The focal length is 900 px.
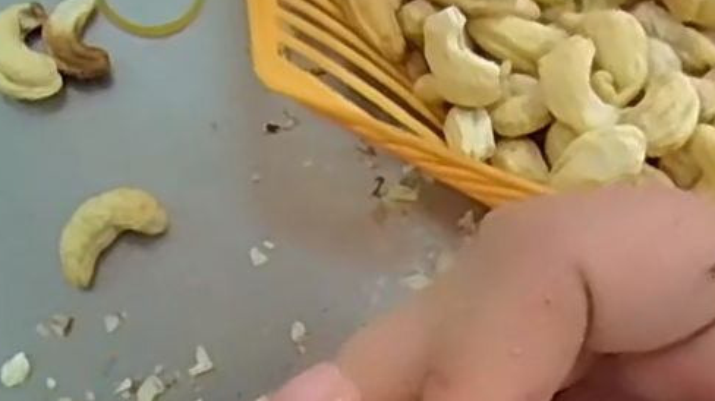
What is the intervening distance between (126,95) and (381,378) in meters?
0.142

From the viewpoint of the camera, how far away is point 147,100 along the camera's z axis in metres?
0.236

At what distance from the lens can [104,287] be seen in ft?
0.722

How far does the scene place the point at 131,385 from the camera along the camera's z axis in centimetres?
21.5

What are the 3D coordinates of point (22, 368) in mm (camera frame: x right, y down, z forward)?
(-81, 40, 213)

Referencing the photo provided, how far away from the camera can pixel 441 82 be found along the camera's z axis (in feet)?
0.691

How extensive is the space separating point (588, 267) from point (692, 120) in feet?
0.369

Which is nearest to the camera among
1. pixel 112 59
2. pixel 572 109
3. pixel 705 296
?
pixel 705 296

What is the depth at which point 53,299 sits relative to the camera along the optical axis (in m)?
0.218

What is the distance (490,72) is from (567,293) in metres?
0.106

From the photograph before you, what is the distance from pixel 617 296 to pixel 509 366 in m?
0.015

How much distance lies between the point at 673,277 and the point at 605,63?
0.375ft

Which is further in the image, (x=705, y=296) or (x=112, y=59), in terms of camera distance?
(x=112, y=59)

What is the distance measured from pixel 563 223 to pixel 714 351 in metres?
0.024

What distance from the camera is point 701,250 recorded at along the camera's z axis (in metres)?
0.108

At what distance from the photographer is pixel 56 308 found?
21.7 cm

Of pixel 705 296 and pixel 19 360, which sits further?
pixel 19 360

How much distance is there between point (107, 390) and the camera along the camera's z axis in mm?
214

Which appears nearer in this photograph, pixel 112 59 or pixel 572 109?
pixel 572 109

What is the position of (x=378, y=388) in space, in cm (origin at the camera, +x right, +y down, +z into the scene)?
(0.3, 2.5, 11.9)

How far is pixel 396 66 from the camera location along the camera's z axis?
0.219 meters

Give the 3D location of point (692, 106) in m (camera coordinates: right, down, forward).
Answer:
(0.075, -0.021, 0.207)

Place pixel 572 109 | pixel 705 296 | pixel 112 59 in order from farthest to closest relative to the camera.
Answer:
1. pixel 112 59
2. pixel 572 109
3. pixel 705 296
